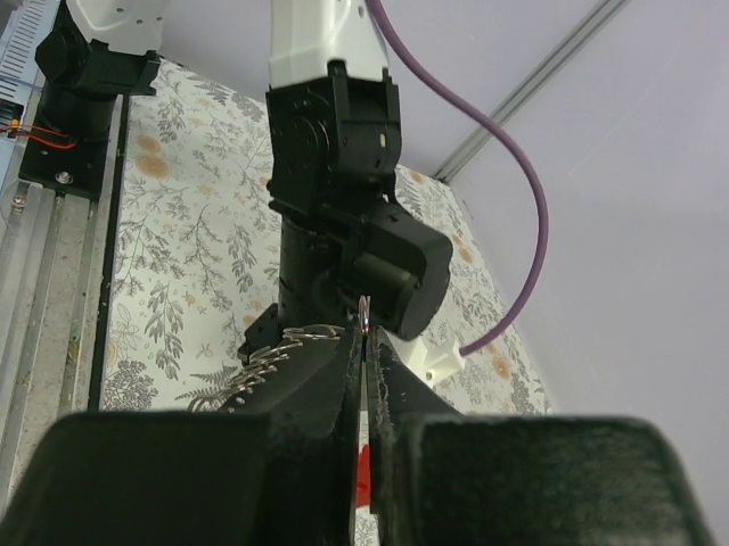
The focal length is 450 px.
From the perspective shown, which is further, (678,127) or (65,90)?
(678,127)

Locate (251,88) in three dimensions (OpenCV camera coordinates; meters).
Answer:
(-0.220, -0.357, 0.832)

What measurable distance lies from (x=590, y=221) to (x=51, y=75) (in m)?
0.822

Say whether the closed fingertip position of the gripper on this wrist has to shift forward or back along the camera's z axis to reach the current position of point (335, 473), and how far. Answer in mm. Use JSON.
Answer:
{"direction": "back", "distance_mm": 97}

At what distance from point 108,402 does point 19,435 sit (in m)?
0.062

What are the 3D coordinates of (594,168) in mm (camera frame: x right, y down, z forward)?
(423, -205, 831)

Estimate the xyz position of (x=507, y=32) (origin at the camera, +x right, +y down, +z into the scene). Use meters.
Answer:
(0.270, -0.479, 0.859)

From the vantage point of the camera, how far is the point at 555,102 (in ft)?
3.015

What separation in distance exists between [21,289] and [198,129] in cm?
34.9

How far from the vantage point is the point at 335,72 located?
246 mm

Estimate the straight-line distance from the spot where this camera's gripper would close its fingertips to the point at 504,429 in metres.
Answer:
0.117

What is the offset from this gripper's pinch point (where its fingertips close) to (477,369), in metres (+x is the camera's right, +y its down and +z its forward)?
(0.176, 0.128, 0.567)

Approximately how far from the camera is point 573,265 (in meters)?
0.831

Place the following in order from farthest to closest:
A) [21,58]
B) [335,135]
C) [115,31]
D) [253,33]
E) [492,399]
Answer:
[253,33] → [492,399] → [21,58] → [115,31] → [335,135]

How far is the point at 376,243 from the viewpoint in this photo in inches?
10.49

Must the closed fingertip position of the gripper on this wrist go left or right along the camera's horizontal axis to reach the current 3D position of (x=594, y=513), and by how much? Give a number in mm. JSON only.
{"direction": "right", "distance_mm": 16}

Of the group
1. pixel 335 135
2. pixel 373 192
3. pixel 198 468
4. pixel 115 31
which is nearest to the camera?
pixel 198 468

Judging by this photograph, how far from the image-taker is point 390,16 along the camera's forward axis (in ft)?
2.571

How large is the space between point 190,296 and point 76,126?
0.722 ft

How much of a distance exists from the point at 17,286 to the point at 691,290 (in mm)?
848

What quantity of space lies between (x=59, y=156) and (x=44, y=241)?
10.9 centimetres

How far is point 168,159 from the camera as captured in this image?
567 mm

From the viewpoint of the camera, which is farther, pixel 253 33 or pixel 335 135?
pixel 253 33

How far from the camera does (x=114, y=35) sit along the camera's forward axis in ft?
1.292

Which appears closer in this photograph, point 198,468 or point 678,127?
point 198,468

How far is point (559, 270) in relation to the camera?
850mm

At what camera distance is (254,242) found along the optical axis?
0.576 m
